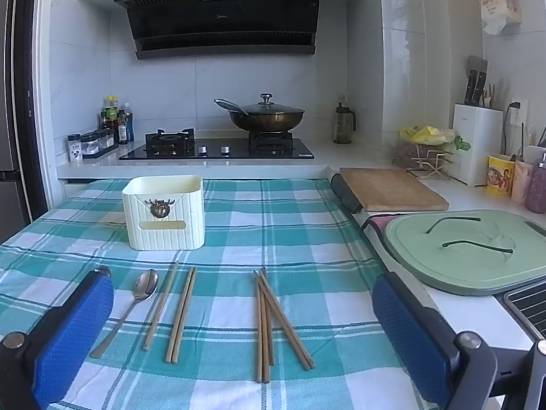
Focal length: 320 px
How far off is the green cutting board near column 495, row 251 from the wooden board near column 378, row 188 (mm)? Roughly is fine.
360
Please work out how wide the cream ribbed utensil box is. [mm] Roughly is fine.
157
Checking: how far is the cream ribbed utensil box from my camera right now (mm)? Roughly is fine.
592
